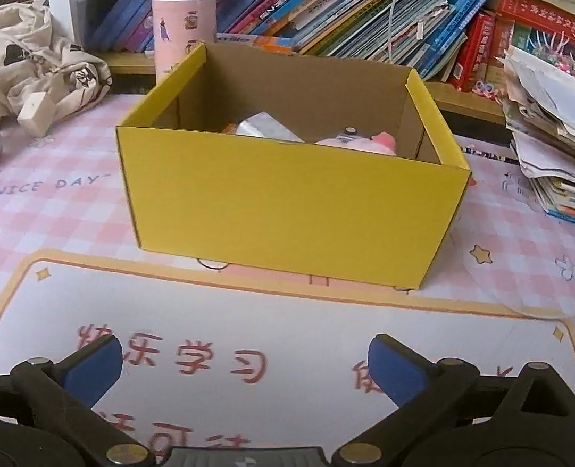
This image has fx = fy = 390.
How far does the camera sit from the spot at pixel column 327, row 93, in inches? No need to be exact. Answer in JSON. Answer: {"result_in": 17}
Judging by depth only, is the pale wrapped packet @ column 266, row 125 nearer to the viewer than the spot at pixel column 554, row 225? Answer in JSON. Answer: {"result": true}
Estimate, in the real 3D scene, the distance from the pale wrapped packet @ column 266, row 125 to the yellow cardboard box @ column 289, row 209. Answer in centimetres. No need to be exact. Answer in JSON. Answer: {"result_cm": 12}
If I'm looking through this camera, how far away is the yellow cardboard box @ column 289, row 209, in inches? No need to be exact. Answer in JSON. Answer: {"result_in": 11}
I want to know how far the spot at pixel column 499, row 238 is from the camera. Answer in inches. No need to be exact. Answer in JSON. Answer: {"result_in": 15}
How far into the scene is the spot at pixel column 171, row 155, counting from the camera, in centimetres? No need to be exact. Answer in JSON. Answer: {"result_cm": 25}
